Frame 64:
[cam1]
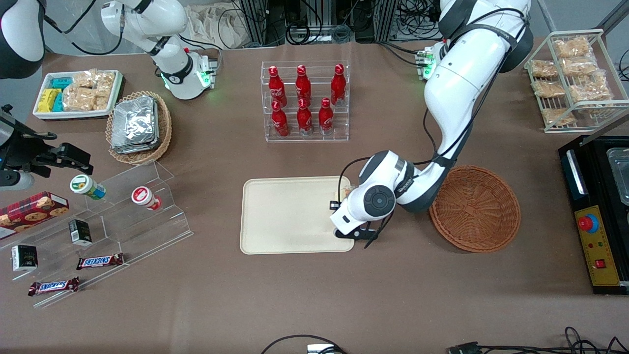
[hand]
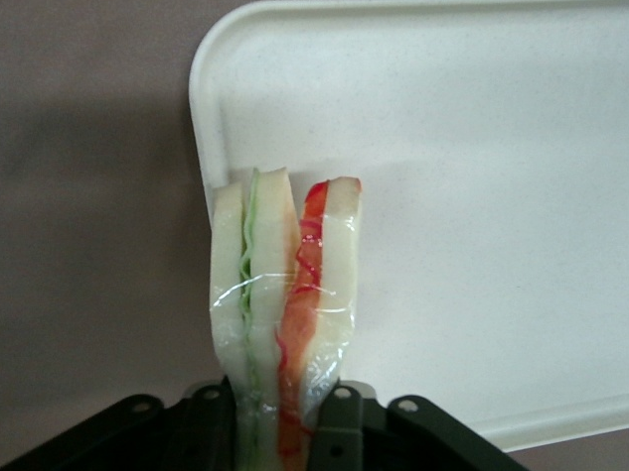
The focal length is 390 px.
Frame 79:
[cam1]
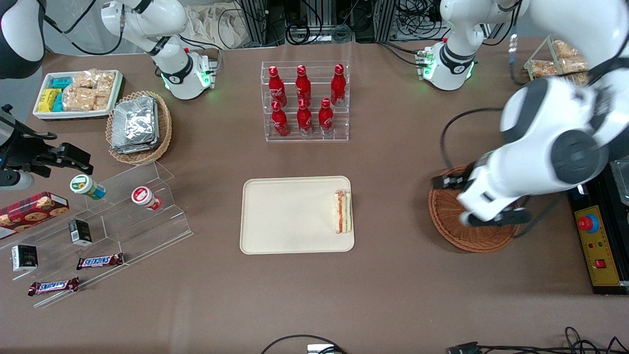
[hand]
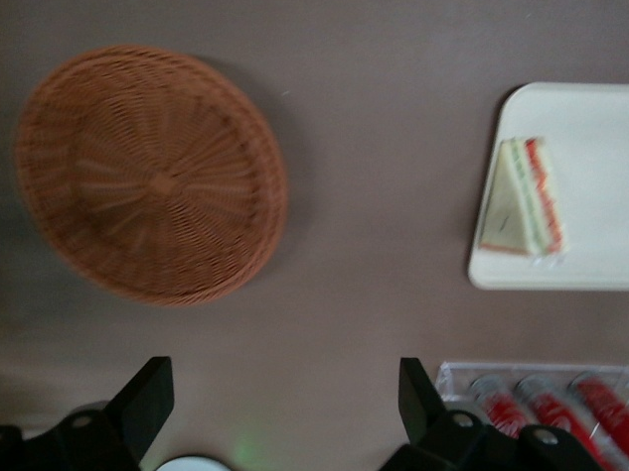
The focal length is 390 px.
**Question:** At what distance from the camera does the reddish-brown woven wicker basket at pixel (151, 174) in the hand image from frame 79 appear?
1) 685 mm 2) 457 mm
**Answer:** 2

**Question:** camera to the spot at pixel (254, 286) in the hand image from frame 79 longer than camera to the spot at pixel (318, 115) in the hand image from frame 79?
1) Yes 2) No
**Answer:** 1

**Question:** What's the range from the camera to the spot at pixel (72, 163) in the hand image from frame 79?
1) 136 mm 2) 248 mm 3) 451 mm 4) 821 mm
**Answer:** 3

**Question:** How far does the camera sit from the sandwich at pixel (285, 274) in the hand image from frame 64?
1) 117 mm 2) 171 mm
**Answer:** 1

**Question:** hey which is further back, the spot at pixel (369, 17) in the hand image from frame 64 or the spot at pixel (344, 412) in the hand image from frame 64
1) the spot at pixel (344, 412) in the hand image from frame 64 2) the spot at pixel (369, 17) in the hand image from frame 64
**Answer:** 2

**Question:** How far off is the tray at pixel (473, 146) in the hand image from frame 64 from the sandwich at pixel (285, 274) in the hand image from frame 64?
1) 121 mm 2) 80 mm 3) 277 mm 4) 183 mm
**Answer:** 1

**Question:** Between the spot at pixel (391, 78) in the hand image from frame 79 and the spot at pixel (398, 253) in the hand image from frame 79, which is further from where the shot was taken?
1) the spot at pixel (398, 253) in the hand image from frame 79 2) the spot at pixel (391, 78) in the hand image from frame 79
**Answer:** 1

